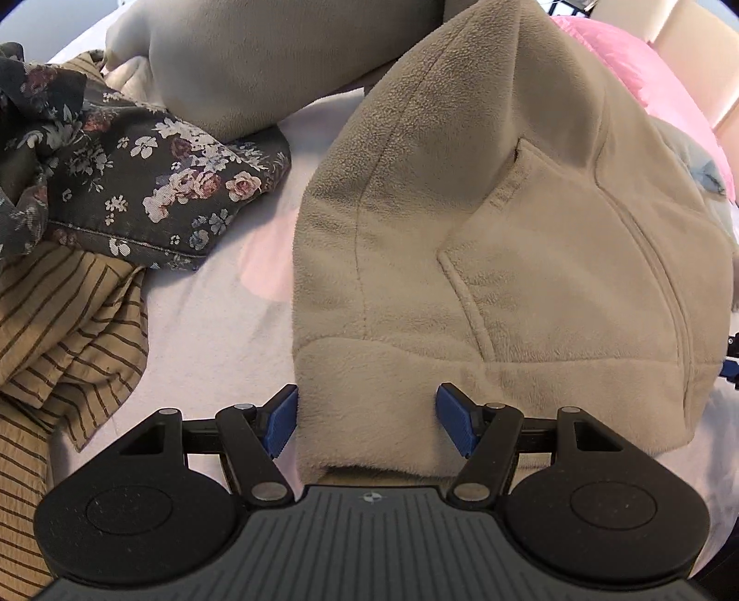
**Question:** The spot at pixel column 304, row 359 vs the spot at pixel column 215, row 241, which is nearer the lens?
**Answer:** spot at pixel column 304, row 359

**Question:** distance from the spot at pixel column 215, row 241 to the spot at pixel column 403, row 21 in cm? Leave out the unit.
**Answer:** 19.0

**Question:** What's nearer the camera in this picture, the spot at pixel column 466, row 334 or the spot at pixel column 365, row 423?
**Answer:** spot at pixel column 365, row 423

